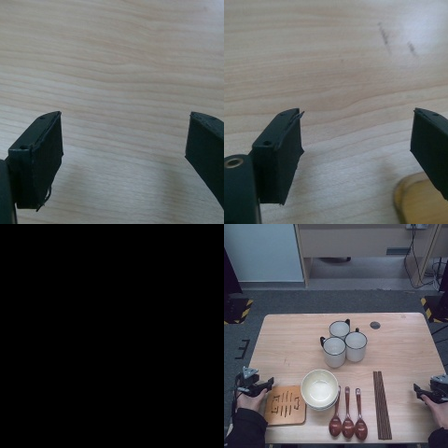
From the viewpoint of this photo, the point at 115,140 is 127 mm away.
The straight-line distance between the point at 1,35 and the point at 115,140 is 146 mm.
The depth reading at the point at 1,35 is 182 mm.
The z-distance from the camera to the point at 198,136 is 88 mm.
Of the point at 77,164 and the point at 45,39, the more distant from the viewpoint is the point at 45,39.
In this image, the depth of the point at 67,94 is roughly 147 mm.
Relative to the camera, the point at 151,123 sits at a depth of 133 mm.
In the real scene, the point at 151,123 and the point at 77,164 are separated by 54 mm, point to point.
